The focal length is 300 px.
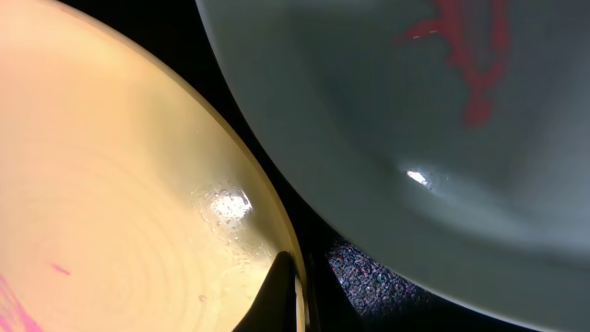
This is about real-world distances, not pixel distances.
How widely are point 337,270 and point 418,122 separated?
0.056 meters

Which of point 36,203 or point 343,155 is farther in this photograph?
point 36,203

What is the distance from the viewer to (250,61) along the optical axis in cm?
7.0

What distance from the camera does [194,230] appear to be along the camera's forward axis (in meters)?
0.102

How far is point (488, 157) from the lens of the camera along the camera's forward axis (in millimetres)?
78

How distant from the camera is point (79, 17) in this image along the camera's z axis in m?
0.085

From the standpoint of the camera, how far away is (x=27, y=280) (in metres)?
0.121

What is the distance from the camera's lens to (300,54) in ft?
0.240

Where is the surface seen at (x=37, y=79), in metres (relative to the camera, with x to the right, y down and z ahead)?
(-0.079, -0.026, 0.092)

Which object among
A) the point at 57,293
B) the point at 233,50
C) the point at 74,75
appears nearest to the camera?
the point at 233,50

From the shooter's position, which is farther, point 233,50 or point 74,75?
point 74,75

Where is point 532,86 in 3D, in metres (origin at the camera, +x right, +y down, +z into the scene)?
(0.058, -0.019, 0.071)

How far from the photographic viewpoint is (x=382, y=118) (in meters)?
0.079

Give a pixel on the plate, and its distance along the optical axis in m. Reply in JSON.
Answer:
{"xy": [111, 184], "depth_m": 0.101}

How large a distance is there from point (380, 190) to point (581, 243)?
0.056 metres

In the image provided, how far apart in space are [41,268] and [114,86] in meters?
0.085

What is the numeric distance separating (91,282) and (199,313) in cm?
4.5

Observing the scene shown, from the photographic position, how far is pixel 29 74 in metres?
0.092
